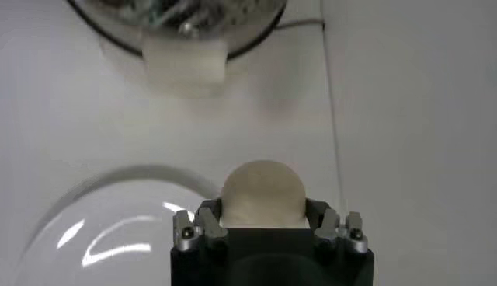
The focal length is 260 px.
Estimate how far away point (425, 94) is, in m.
0.323
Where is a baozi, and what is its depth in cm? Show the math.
Position in the image: (263, 194)
Edges: (220, 194), (305, 194)
Span in the image = 305 − 220 = 85 px
Physical span ≈ 7.5 cm
Depth = focal length × physical span / span in the image = 260 × 7.5 / 85 = 22.9 cm
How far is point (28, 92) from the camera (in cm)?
39.1
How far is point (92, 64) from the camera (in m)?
0.418
